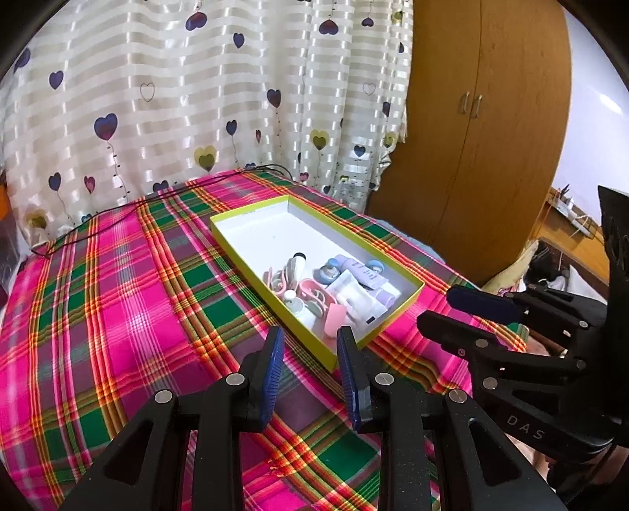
I'd like to know how much farther the surface at (417,219) is than the surface at (311,191) from where the camera is. Use inches. No need to be exact. Tell me briefly. -> 21 in, approximately.
Find the real distance, not the image one, between the surface at (417,219) and the surface at (148,211). Use inches. No need to be exact. Tell me briefly. -> My estimate is 42 in.
please estimate depth for the surface at (468,168)
Use inches. No need to be exact. Tell me briefly. -> Close to 31 in.
Give the 3D distance separating the surface at (311,191) and the surface at (468,168). Use inches. No need to be exact. Tell me briefly. -> Just about 29 in.
Between the surface at (504,285) and the surface at (499,158), which is further from where the shot was taken? Tell me briefly. -> The surface at (504,285) is the farther one.
Along the viewing direction, how far away is the surface at (483,267)? Use inches. No need to be exact. Tell me briefly. -> Maybe 35 in.
